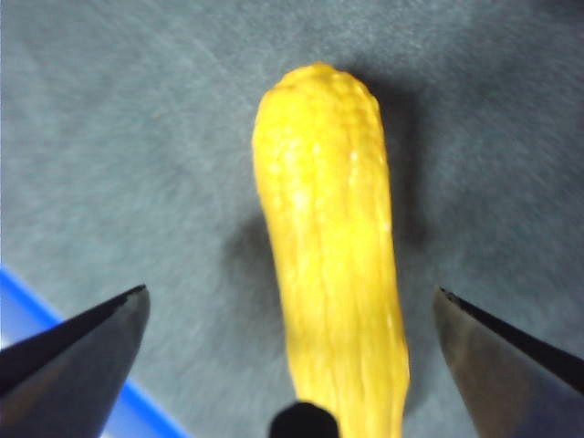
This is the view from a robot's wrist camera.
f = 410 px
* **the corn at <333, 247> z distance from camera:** 11.6 cm
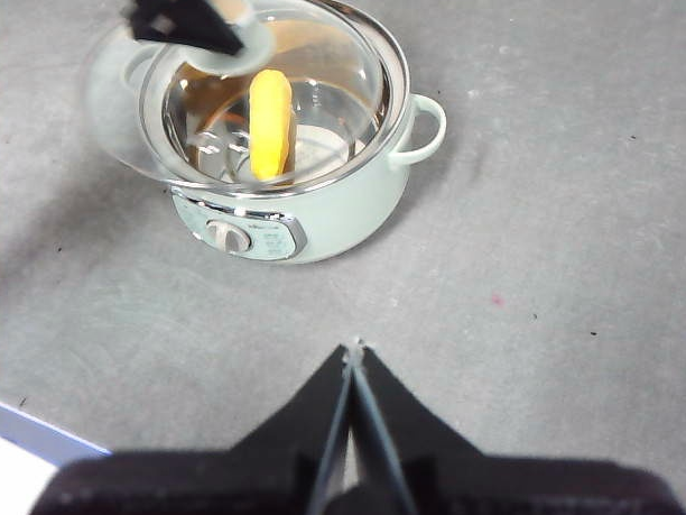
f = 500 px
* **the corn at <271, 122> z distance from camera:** 47.6 cm
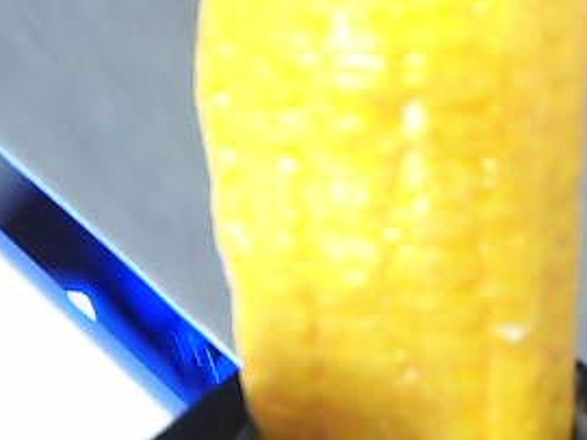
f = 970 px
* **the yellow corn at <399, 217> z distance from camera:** 9.1 cm
